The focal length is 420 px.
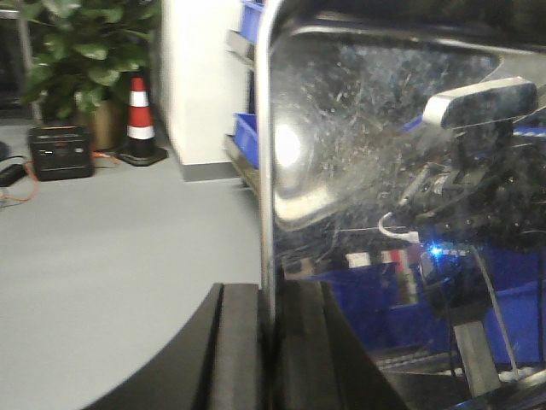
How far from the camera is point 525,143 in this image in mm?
184

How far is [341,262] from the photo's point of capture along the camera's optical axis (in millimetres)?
157

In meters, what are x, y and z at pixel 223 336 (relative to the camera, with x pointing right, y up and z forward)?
(-0.009, -0.033, 0.094)

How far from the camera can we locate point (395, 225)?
16.7 centimetres

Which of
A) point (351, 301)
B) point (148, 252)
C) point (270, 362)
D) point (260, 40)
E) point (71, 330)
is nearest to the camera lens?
point (270, 362)

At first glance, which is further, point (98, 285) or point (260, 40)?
point (98, 285)

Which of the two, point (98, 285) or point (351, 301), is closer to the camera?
point (351, 301)

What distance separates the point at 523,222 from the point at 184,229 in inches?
76.46

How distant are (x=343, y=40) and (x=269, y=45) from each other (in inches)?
1.28

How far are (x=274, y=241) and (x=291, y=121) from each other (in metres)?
0.043

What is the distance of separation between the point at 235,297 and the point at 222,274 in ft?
5.867

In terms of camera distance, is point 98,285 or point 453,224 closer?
point 453,224

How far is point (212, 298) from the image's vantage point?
4.12 inches

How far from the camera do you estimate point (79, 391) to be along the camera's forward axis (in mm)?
1324

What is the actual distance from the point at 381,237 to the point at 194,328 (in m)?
0.099

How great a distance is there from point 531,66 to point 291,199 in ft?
0.451

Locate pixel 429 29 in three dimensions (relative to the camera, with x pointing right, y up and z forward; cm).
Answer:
(6.5, 6.1, 16.5)

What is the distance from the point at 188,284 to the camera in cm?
173.1

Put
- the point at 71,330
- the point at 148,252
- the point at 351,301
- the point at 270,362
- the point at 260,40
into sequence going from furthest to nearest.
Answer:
the point at 148,252 → the point at 71,330 → the point at 351,301 → the point at 260,40 → the point at 270,362

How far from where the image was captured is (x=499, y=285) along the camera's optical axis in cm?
18.0

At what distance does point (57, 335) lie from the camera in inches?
56.36

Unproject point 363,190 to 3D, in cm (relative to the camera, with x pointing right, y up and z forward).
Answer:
(3.7, -0.2, 15.5)

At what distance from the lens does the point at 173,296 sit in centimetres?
165.5
